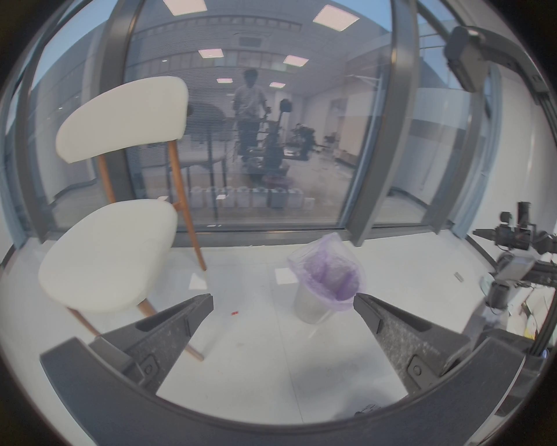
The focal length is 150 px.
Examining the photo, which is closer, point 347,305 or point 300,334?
point 347,305

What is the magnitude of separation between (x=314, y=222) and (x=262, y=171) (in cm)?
49.5

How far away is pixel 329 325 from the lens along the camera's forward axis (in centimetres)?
56.9

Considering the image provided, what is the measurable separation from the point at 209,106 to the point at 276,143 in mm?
380

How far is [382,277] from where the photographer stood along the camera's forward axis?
806 millimetres

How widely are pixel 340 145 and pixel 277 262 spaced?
0.759 metres

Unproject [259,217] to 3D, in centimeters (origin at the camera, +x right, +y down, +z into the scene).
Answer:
(-11.6, -3.7, 92.5)

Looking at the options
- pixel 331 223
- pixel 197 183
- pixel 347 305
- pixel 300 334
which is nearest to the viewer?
pixel 347 305

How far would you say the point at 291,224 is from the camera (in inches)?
39.15

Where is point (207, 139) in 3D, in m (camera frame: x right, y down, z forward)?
(-0.346, -0.412, 0.638)

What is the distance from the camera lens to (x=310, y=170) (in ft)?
2.650

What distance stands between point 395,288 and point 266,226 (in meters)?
0.903

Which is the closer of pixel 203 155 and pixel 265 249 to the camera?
pixel 203 155

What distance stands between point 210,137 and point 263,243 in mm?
661

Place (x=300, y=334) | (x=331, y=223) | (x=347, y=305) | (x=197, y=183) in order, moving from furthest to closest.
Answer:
(x=331, y=223) → (x=197, y=183) → (x=300, y=334) → (x=347, y=305)

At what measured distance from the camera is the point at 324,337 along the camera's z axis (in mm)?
523

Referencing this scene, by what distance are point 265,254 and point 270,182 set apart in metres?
0.413

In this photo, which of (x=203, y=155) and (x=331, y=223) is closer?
(x=203, y=155)

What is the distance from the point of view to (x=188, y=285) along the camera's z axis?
618 mm

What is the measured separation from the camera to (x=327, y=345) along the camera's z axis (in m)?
0.493

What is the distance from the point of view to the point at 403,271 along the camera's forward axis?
84.1 cm

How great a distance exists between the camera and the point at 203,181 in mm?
742

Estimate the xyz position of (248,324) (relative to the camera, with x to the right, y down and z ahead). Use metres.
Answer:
(-0.123, 0.415, 0.544)
